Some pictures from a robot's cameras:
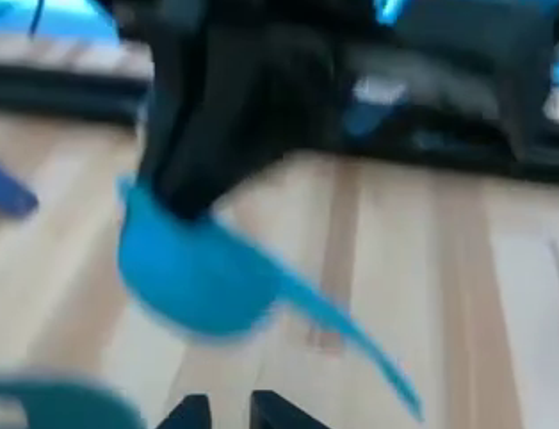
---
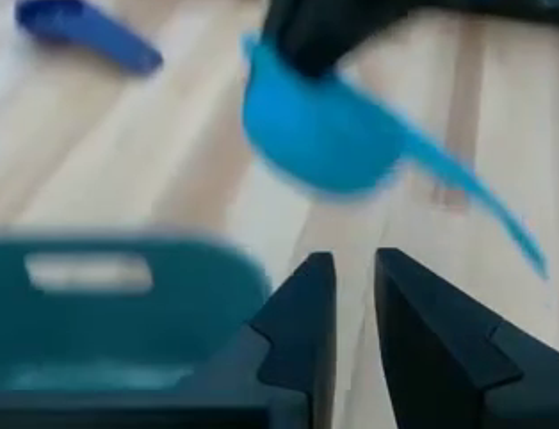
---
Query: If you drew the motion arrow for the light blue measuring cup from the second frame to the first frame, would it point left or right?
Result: Left
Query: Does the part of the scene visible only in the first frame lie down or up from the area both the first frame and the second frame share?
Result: Up
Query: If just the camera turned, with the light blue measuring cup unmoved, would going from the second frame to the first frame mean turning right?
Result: Yes
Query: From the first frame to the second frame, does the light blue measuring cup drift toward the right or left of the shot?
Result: Right
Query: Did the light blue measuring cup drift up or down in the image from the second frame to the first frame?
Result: Down
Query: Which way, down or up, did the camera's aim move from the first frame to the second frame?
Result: Down
